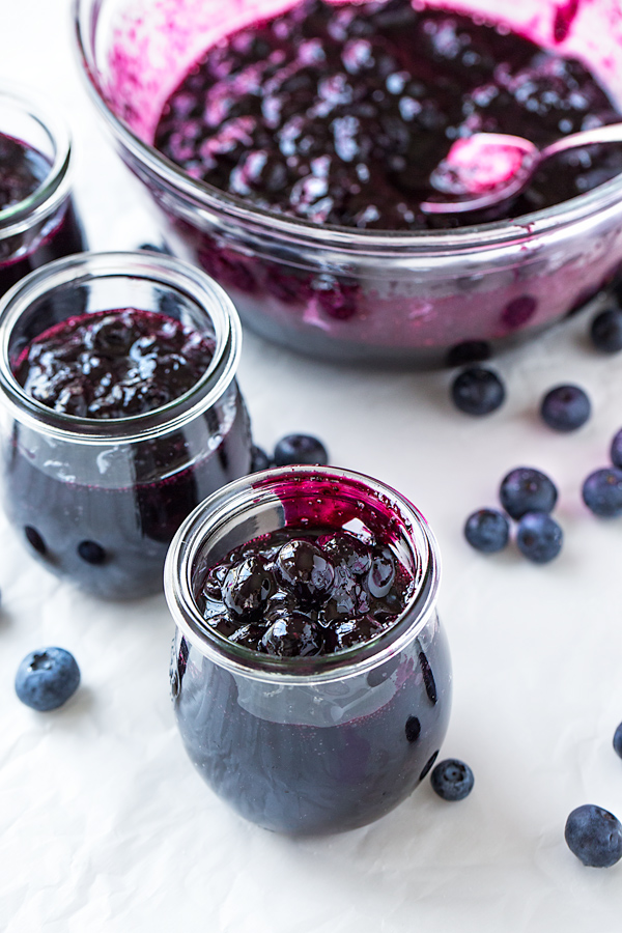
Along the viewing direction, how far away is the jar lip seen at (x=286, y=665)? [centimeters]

34.6 centimetres

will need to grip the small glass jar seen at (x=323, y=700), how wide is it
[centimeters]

6.6 centimetres

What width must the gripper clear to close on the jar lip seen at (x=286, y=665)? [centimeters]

6.3 centimetres

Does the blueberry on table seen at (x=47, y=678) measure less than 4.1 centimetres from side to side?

Yes

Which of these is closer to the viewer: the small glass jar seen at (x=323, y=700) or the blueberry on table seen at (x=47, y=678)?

The small glass jar

